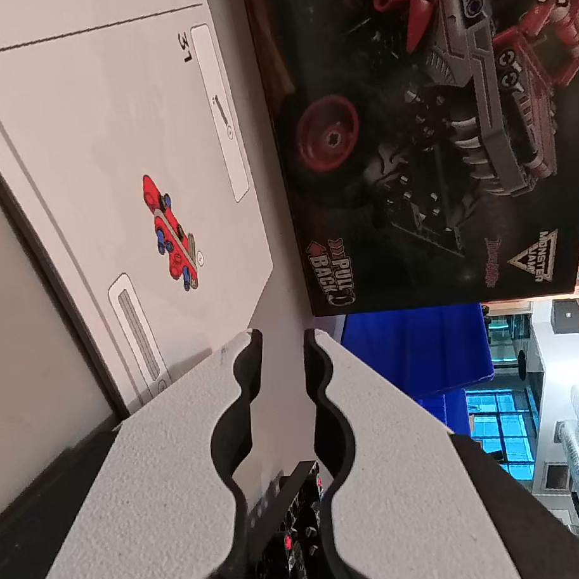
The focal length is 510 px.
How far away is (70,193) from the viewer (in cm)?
10.4

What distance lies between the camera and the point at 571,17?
219 mm

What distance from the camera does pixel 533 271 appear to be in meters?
0.269

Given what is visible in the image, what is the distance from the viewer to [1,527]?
70 mm

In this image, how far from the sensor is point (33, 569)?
0.207 feet

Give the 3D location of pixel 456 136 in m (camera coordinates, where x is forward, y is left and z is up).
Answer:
(0.245, -0.075, 0.065)

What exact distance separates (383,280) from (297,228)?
2.17 inches

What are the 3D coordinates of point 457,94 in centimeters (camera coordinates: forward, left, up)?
(23.7, -7.2, 7.9)

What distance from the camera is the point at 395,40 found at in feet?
0.763

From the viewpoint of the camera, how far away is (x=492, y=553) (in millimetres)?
66

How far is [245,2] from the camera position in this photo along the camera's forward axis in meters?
0.236

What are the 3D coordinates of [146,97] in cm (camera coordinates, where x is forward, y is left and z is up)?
(14.0, 3.6, 4.7)

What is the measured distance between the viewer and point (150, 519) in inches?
2.81
